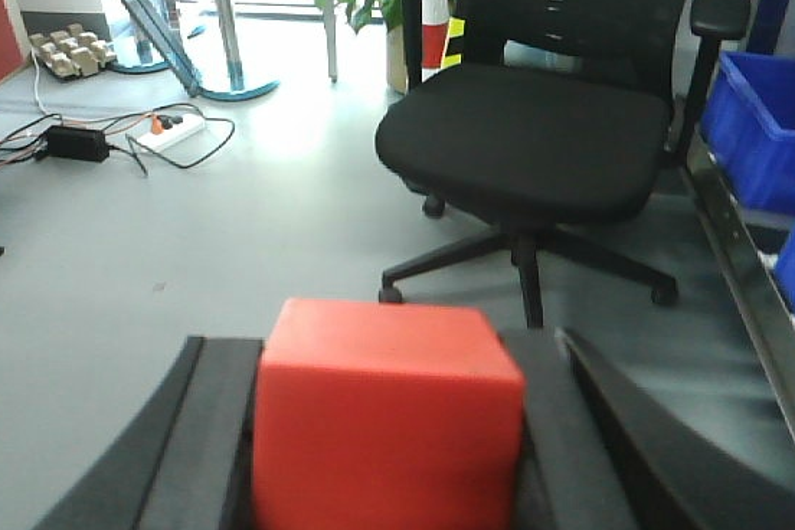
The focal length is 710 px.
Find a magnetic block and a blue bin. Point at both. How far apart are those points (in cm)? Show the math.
Magnetic block: at (389, 419), depth ≈ 8.5 cm
Blue bin: at (766, 123), depth ≈ 119.0 cm
Difference in the image plane ≈ 66.9 cm
Depth difference = 119.0 − 8.5 = 110.5 cm
Total distance = √(difference in the image plane² + depth difference²) = √(66.9² + 110.5²) = 129.2 cm
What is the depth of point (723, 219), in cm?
125.5
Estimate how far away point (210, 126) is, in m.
2.251
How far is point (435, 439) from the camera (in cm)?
8.6
